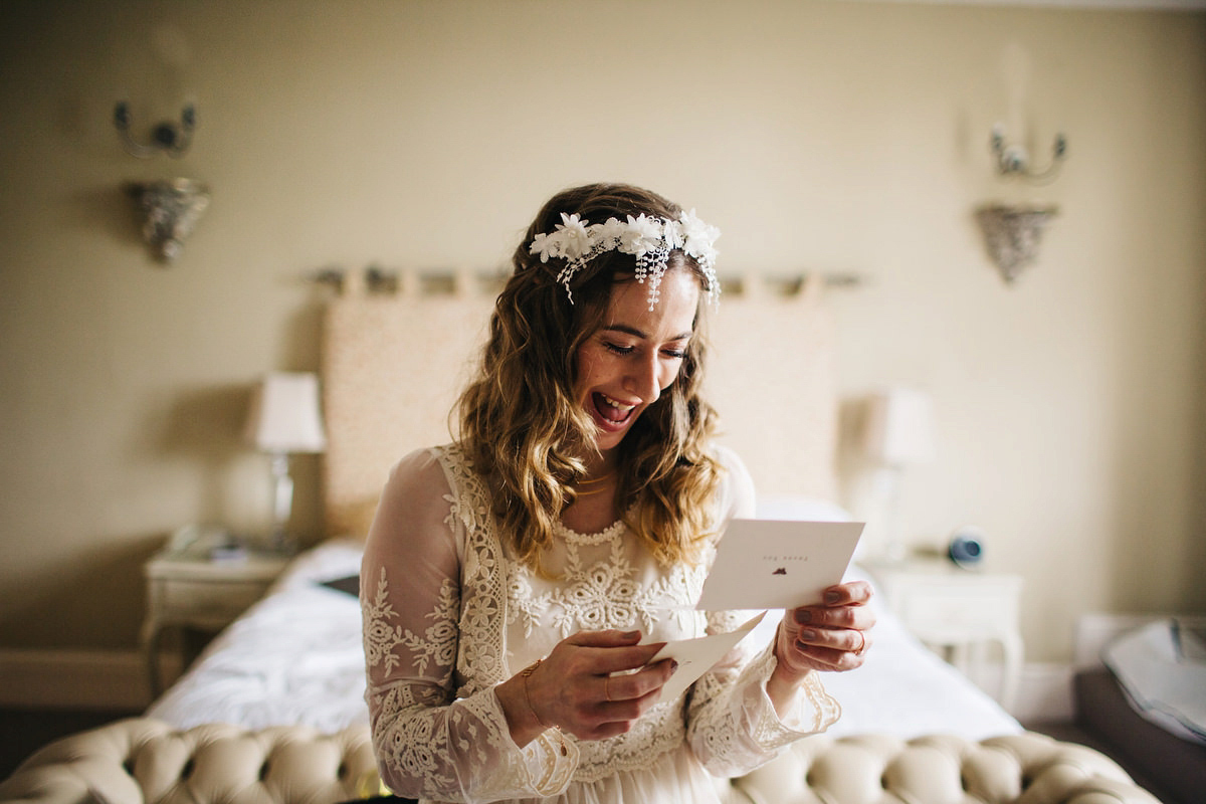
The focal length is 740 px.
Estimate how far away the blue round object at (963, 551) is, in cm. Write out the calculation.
Opposite edges: (966, 528), (966, 569)
Real size ≈ 16.0 cm
Apparent size = 569 - 528 = 41 px
Depth = focal length × real size / apparent size = 740 × 16.0 / 41 = 288.8 cm
